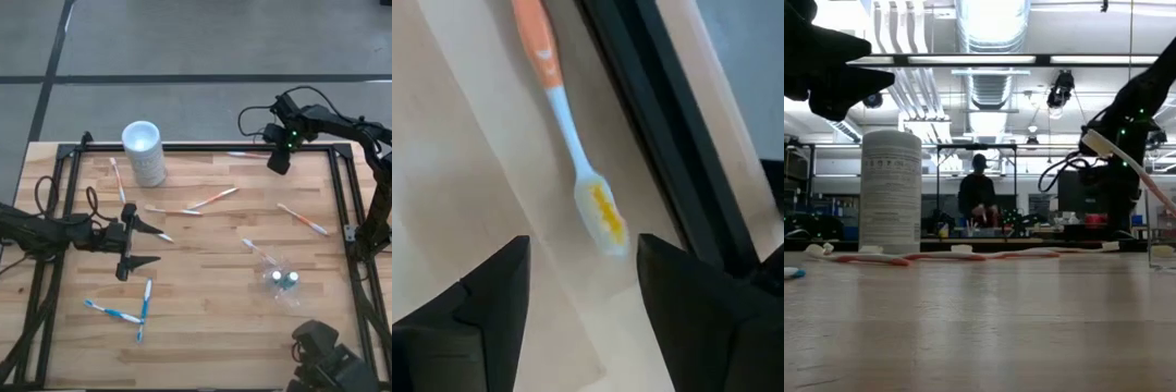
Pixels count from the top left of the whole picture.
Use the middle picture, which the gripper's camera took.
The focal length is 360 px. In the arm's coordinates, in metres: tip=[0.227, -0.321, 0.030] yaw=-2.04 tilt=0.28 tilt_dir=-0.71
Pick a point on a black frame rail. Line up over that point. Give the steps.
Black frame rail: at (668, 142)
Spot straight below the gripper: (574, 226)
Offset right in the picture ≈ 0.035 m
Offset up in the picture ≈ 0.036 m
Picture right, in the arm's axes = (cos(yaw), sin(yaw)) = (cos(-2.04), sin(-2.04)) = (-0.452, -0.892)
Picture up, in the arm's axes = (-sin(yaw), cos(yaw)) = (0.892, -0.452)
Move = offset right · picture right + offset up · picture up = 0.035 · (-0.452, -0.892) + 0.036 · (0.892, -0.452) = (0.016, -0.047) m
Goal = tip + move = (0.227, -0.321) + (0.016, -0.047) = (0.243, -0.368) m
Distance to move = √(0.016² + (-0.047)²) = 0.050 m
Lined up to begin with (within 0.02 m)? 0.050 ≥ 0.02, so no
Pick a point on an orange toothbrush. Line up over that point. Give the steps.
Orange toothbrush: at (570, 130)
Spot straight below the gripper: (574, 226)
Offset right in the picture ≈ -0.002 m
Offset up in the picture ≈ 0.041 m
Picture right, in the arm's axes = (cos(yaw), sin(yaw)) = (cos(-2.04), sin(-2.04)) = (-0.452, -0.892)
Picture up, in the arm's axes = (-sin(yaw), cos(yaw)) = (0.892, -0.452)
Move = offset right · picture right + offset up · picture up = -0.002 · (-0.452, -0.892) + 0.041 · (0.892, -0.452) = (0.037, -0.017) m
Goal = tip + move = (0.227, -0.321) + (0.037, -0.017) = (0.264, -0.338) m
Distance to move = √(0.037² + (-0.017)²) = 0.041 m
Lined up to begin with (within 0.02 m)? 0.041 ≥ 0.02, so no
